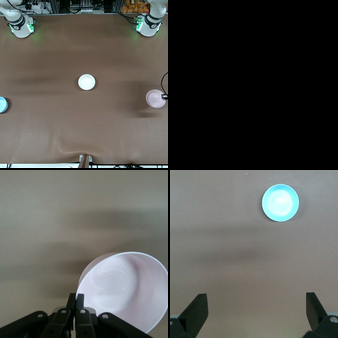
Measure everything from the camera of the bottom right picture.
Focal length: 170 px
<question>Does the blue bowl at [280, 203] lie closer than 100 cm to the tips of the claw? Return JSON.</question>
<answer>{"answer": true}</answer>
